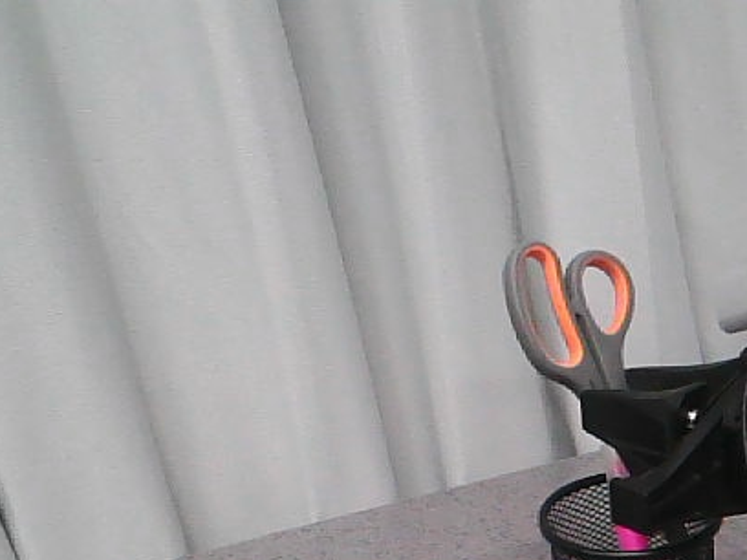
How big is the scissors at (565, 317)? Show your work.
Actual size ≈ 6.2 cm
Edge pixels: (559, 382), (571, 259)
Apparent size = √((571 - 559)² + (382 - 259)²) = 124 px
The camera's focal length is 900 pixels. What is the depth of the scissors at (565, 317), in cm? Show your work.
Depth = focal length × actual size / apparent size = 900 × 6.2 / 124 = 45.0 cm
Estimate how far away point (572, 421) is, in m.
0.75
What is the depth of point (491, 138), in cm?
65.9
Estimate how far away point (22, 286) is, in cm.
56.9
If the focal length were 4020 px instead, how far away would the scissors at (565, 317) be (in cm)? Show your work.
Depth = focal length × actual size / apparent size = 4020 × 6.2 / 124 = 201.0 cm
